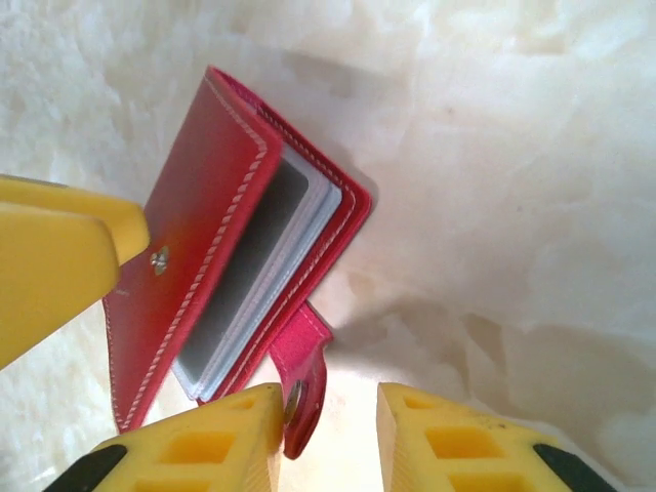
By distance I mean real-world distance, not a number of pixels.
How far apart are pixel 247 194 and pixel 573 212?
7.4cm

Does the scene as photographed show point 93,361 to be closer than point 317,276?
No

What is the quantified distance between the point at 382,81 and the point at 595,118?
0.056 metres

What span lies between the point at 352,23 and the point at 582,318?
0.344 feet

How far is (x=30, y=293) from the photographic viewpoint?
0.069 meters

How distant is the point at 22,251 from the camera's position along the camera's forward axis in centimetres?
6.8

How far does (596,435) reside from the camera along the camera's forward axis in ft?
0.282

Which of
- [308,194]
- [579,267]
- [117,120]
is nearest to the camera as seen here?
[579,267]

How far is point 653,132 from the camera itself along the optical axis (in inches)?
3.23

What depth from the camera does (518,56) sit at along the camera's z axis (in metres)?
0.097

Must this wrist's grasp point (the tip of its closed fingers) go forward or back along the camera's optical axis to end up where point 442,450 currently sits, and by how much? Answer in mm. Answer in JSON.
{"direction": "back", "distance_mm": 22}

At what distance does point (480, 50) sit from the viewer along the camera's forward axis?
0.335ft

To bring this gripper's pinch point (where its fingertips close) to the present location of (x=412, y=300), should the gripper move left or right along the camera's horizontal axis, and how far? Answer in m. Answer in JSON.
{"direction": "right", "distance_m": 0.022}

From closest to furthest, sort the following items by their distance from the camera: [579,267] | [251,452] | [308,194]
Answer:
[251,452]
[579,267]
[308,194]

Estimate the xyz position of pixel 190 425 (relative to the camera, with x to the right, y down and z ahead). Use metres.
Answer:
(-0.024, 0.031, 0.071)

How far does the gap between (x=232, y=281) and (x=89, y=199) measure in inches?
1.97

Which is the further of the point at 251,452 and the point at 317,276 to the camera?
the point at 317,276

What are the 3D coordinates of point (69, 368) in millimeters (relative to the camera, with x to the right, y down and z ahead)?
(-145, 66, 224)

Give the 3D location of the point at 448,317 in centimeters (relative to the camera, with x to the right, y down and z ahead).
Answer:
(3.1, 1.7, 10.5)

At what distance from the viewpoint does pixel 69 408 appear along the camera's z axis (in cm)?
22.2

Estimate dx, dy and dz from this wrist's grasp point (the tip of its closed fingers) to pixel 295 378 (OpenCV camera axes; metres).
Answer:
(-0.010, 0.003, 0.028)

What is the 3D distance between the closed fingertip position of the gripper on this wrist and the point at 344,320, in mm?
33

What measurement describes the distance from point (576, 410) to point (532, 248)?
37 mm

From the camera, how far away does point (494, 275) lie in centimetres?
9.9

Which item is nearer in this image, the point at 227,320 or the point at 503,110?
the point at 503,110

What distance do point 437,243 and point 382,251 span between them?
1.6 centimetres

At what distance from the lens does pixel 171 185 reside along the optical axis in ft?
0.426
